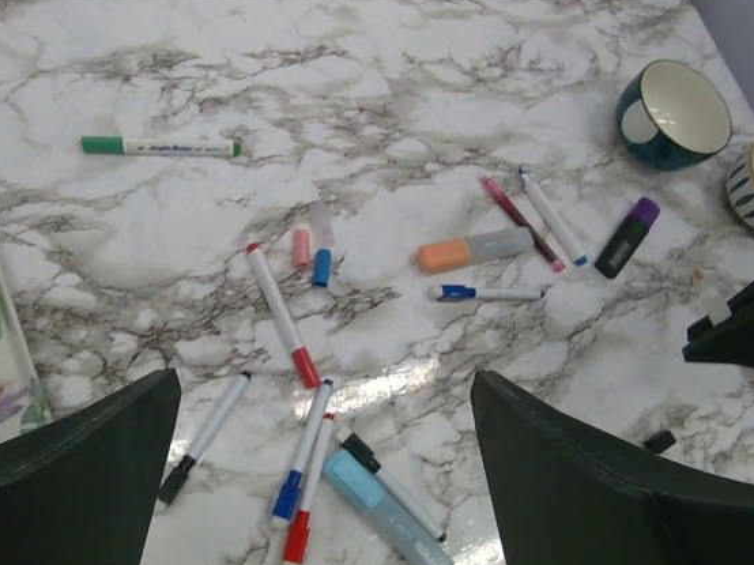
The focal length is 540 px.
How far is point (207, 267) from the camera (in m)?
0.415
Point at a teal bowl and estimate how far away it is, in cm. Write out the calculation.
Pixel: (673, 112)
Endpoints: (632, 79), (710, 157)
Apparent size = √((710 - 632)² + (157 - 79)²) = 110 px
Real size ≈ 11.0 cm
Depth = focal length · real size / apparent size = 540 · 11.0 / 110 = 54.0 cm
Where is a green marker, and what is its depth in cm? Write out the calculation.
Pixel: (161, 146)
Endpoints: (80, 145), (241, 149)
Apparent size = √((241 - 80)² + (149 - 145)²) = 161 px
Real size ≈ 12.4 cm
Depth = focal length · real size / apparent size = 540 · 12.4 / 161 = 41.6 cm
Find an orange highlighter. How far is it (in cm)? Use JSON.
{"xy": [474, 249], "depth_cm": 46.7}
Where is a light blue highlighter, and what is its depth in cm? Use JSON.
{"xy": [385, 516], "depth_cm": 37.8}
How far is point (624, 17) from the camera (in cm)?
66.1
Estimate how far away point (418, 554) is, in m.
0.376
